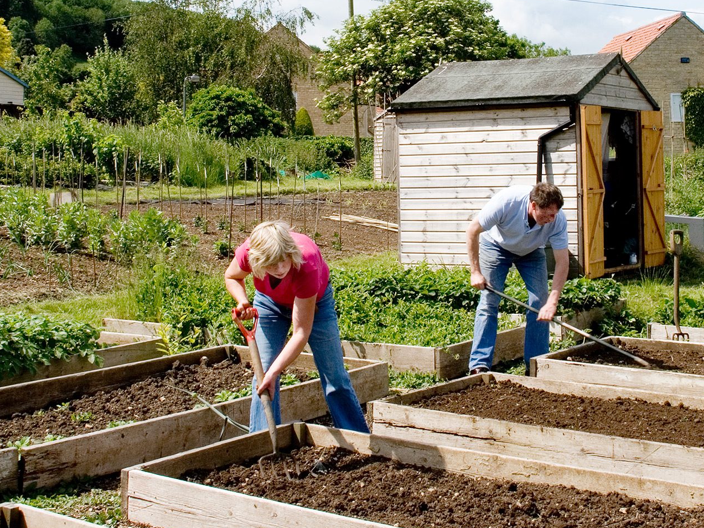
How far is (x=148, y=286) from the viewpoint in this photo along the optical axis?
9277 millimetres

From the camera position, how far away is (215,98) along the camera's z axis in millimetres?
27340

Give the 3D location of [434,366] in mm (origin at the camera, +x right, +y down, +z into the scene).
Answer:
(664, 823, 7526)

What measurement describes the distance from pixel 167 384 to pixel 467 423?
2.58 m

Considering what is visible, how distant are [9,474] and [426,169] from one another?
8.10m

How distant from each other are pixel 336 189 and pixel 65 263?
1261cm

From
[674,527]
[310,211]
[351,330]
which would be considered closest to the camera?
[674,527]

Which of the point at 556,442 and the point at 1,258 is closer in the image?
the point at 556,442

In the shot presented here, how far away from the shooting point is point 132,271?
11230 mm

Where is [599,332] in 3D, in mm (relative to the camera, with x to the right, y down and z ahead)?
(2370, 653, 8856)

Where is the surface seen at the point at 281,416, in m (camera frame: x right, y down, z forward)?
(-0.46, 1.00, 6.14)

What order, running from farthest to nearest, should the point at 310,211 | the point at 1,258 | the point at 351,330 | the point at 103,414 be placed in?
the point at 310,211 > the point at 1,258 > the point at 351,330 > the point at 103,414

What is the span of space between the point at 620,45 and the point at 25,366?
43506mm

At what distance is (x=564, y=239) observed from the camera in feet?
23.0

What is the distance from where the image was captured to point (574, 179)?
11158mm

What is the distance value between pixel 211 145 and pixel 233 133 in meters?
3.64

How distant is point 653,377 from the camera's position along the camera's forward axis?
656cm

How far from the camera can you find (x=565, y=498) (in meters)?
4.40

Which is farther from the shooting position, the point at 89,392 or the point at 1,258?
the point at 1,258

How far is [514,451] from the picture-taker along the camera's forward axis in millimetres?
5315

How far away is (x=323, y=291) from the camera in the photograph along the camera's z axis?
5.37 m

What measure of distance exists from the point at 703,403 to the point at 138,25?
37.6m
